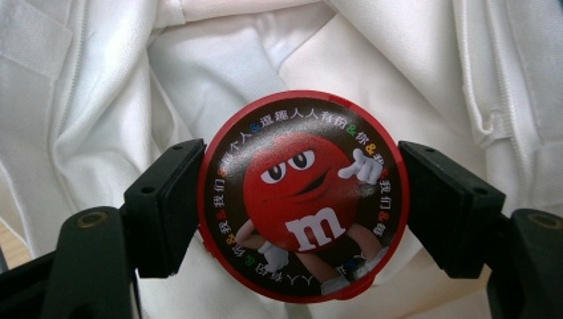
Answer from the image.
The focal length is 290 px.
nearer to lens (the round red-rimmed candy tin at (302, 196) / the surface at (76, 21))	round red-rimmed candy tin at (302, 196)
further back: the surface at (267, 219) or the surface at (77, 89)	surface at (77, 89)
